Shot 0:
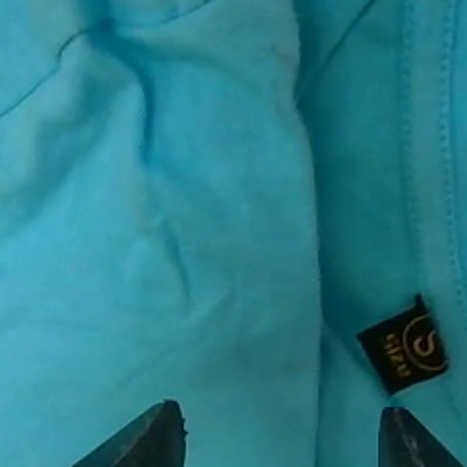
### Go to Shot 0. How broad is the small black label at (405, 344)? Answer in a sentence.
The estimated width of the small black label at (405, 344) is 1.6 cm.

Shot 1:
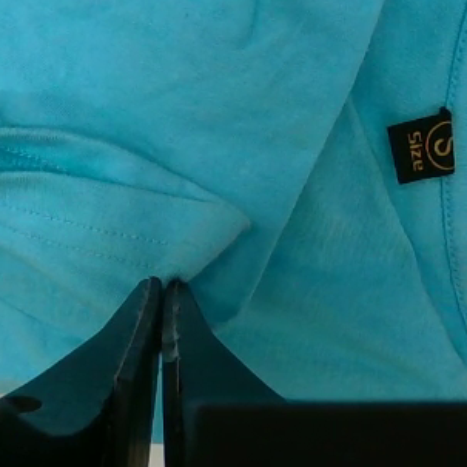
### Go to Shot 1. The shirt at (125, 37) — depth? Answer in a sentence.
Looking through the camera, the shirt at (125, 37) is about 16.3 cm away.

